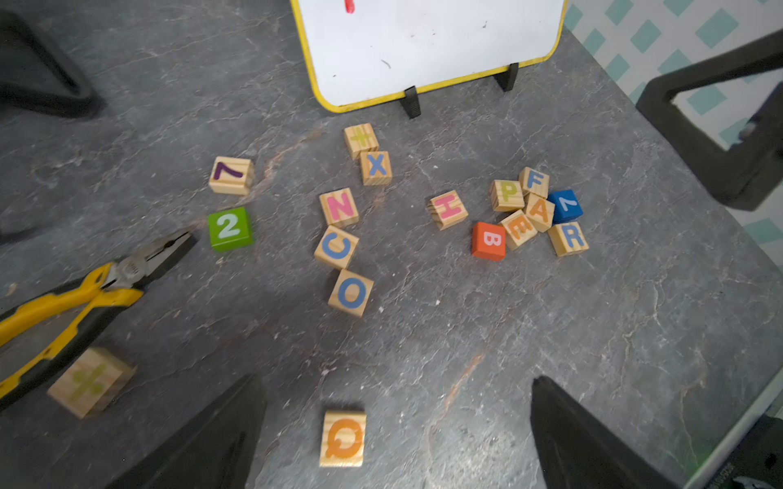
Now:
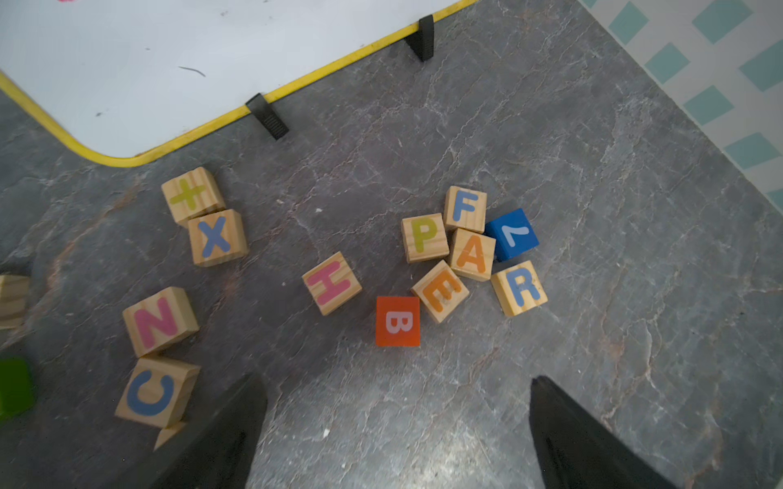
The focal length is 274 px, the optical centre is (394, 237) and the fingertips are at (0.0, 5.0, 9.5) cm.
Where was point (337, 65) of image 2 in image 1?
[457, 81]
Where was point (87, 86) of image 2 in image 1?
[338, 58]
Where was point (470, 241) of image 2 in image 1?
[538, 202]
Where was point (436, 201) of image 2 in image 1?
[512, 177]
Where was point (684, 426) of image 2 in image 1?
[680, 354]
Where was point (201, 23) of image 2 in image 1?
[400, 38]
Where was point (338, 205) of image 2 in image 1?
[448, 167]
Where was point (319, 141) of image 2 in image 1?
[436, 125]
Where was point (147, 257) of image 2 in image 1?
[326, 172]
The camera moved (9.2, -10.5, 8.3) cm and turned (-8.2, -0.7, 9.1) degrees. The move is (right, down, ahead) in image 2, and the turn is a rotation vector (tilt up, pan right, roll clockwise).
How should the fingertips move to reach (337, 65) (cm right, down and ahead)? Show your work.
Same point in image 1: (457, 81)
Lens distortion: small
Corrected for the turn = (457, 81) rotated by (8.2, 0.7, -9.1) degrees = (436, 14)
Shift in x = 436 - 337 = 99 px
Pixels from centre = 436 - 394 = 42 px
Depth = (focal length * move right - pixels from centre * move ahead) / shift = (274 * 9.2 - 42 * 8.3) / 99 = (2520.8 - 348.6) / 99 = 2172.2 / 99 = 21.9 cm
Right of the camera ~ -4.6 cm
Down from the camera ~ -12.9 cm
From the fingertips = (right, down, depth) - fingertips = (-4.6, -12.9, 21.9) - (0.0, 5.0, 9.5) = (-4.6, -17.9, 12.4) cm
Would the fingertips close on that exact spot? no
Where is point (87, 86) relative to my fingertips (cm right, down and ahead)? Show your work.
Same point in image 1: (338, 58)
Lens distortion: small
Corrected for the turn = (338, 58) rotated by (8.2, 0.7, -9.1) degrees = (302, 9)
Shift in x = 302 - 87 = 215 px
Pixels from centre = 302 - 394 = -92 px
Depth = (focal length * move right - pixels from centre * move ahead) / shift = (274 * 9.2 - (-92) * 8.3) / 215 = (2520.8 - (-763.6)) / 215 = 3284.4 / 215 = 15.3 cm
Right of the camera ~ -17.2 cm
Down from the camera ~ -7.9 cm
From the fingertips = (right, down, depth) - fingertips = (-17.2, -7.9, 15.3) - (0.0, 5.0, 9.5) = (-17.2, -12.9, 5.8) cm
Would the fingertips close on that exact spot? no
